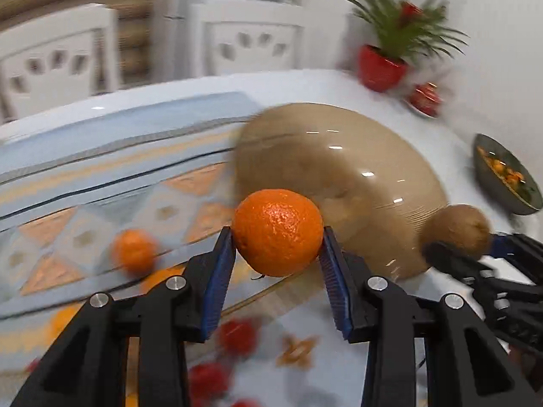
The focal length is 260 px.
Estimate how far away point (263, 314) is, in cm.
21.8
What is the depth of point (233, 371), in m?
0.172
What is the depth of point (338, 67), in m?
0.799
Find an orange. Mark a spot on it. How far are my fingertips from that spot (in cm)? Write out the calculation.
Where the fingertips would meet: pixel (275, 237), depth ≈ 13.1 cm
Orange: pixel (276, 227), depth ≈ 10.2 cm
Forward = object depth - fingertip depth = 10.2 - 13.1 = -2.9 cm
Right of the fingertips ≈ 0.0 cm
Down from the fingertips ≈ -1.2 cm
Total distance = √(forward² + right² + down²) = √((-2.9)² + 0.0² + (-1.2)²) = 3.1 cm
